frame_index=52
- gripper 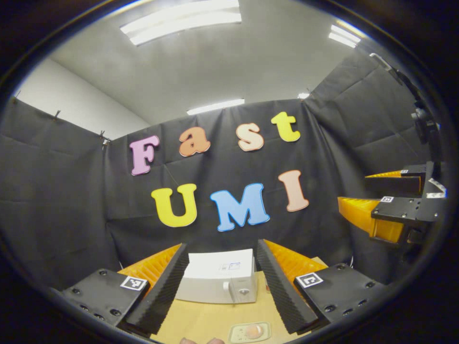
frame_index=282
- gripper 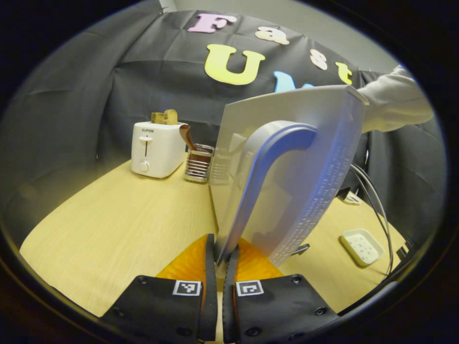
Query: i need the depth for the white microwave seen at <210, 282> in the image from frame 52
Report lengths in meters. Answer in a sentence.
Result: From the lens, the white microwave seen at <210, 282> in the image from frame 52 is about 0.49 m away.
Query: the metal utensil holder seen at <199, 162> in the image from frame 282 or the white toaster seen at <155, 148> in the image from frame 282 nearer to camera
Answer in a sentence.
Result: Of the metal utensil holder seen at <199, 162> in the image from frame 282 and the white toaster seen at <155, 148> in the image from frame 282, the one in front from the camera's view is the white toaster.
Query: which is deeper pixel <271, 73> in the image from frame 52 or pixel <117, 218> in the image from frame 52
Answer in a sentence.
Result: Ranking pixel <271, 73> in the image from frame 52 and pixel <117, 218> in the image from frame 52 by depth, the farther comes out as pixel <271, 73> in the image from frame 52.
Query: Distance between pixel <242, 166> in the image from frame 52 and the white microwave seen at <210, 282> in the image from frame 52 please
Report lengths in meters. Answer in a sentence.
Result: A string stretched from pixel <242, 166> in the image from frame 52 to the white microwave seen at <210, 282> in the image from frame 52 would measure 0.86 m.
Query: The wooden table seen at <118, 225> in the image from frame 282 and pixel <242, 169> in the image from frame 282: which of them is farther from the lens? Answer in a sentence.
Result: Checking the wooden table seen at <118, 225> in the image from frame 282 against pixel <242, 169> in the image from frame 282, the farther from the camera turns out to be the wooden table seen at <118, 225> in the image from frame 282.
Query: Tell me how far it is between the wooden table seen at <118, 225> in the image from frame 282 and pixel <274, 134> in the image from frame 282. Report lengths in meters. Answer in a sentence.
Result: The distance of the wooden table seen at <118, 225> in the image from frame 282 from pixel <274, 134> in the image from frame 282 is about 0.29 m.
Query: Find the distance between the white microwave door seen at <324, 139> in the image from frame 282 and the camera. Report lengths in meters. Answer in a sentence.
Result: The range from the camera to the white microwave door seen at <324, 139> in the image from frame 282 is 0.07 m.
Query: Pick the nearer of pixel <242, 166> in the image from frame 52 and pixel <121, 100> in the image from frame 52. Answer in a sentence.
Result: When pixel <242, 166> in the image from frame 52 and pixel <121, 100> in the image from frame 52 are compared by distance to the camera, the closer is pixel <242, 166> in the image from frame 52.
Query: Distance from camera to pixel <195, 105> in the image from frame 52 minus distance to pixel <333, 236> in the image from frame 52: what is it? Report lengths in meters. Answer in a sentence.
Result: The extra depth of pixel <195, 105> in the image from frame 52 over pixel <333, 236> in the image from frame 52 is 2.15 m.
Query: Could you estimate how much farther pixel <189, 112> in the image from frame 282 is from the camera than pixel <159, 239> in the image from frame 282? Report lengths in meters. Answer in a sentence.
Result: Seen from the camera, pixel <189, 112> in the image from frame 282 lies further off than pixel <159, 239> in the image from frame 282 by about 0.54 m.
